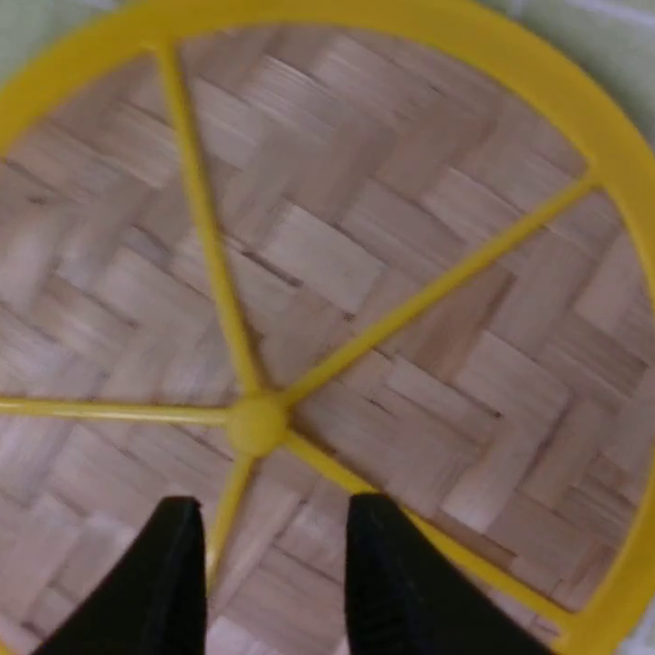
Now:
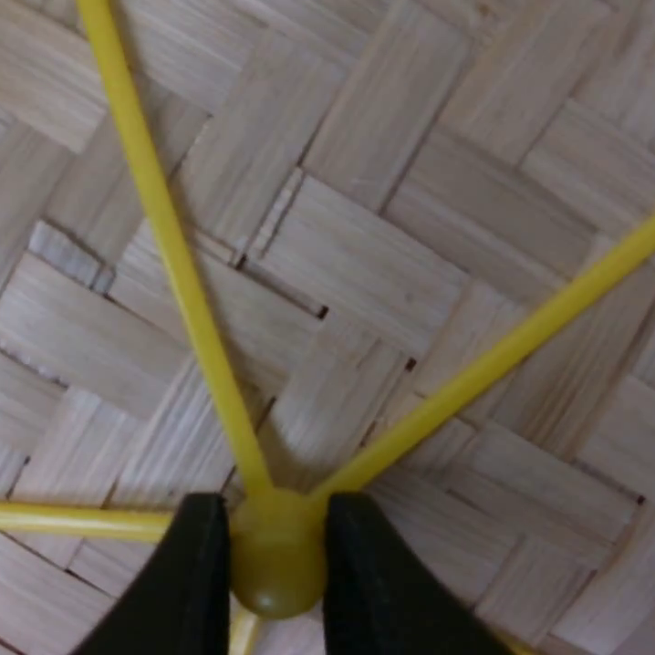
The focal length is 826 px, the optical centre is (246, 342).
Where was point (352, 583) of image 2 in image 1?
on the gripper
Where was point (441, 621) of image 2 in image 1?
on the gripper
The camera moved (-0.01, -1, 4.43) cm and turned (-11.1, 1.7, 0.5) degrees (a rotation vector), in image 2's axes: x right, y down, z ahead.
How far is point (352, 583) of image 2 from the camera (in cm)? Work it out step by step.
Same point in image 1: it moves with the camera, so can't triangulate
Estimated depth ≈ 9.3 cm
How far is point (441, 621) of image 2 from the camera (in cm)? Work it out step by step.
Same point in image 1: it moves with the camera, so can't triangulate
Estimated depth ≈ 8.2 cm
